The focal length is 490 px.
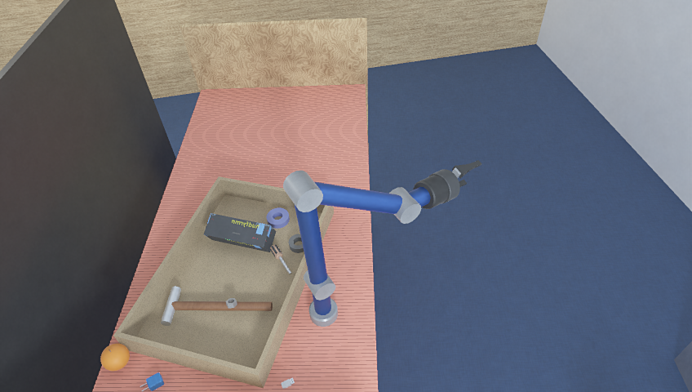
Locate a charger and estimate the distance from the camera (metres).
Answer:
[153, 382], 1.217 metres

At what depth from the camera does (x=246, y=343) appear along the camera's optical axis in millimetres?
1302

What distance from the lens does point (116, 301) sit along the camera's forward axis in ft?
6.018

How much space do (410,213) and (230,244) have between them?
2.168 feet

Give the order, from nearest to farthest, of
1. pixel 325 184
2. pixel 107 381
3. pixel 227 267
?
pixel 325 184 → pixel 107 381 → pixel 227 267

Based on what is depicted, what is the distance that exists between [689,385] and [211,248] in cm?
206.4

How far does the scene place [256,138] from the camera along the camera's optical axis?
189.7 cm

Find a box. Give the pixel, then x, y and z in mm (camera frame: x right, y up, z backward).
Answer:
(240, 232), at (-317, -109, -1476)

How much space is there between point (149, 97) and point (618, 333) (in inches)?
94.39

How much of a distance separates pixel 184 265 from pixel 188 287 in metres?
0.086

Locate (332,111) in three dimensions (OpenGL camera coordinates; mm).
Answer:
(-55, 343, -1997)

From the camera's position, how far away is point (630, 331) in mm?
2299

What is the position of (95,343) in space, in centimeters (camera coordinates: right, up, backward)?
(-85.8, -50.5, -168.8)

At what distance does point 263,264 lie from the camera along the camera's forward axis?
1479 mm

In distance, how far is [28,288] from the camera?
4.445 ft

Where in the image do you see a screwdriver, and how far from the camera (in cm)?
[279,256], 147.5 cm

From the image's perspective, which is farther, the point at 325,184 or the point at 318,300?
the point at 318,300

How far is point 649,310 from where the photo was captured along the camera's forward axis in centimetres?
237.1

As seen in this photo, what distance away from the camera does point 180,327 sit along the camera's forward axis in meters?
1.342

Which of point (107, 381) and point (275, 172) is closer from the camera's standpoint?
point (107, 381)
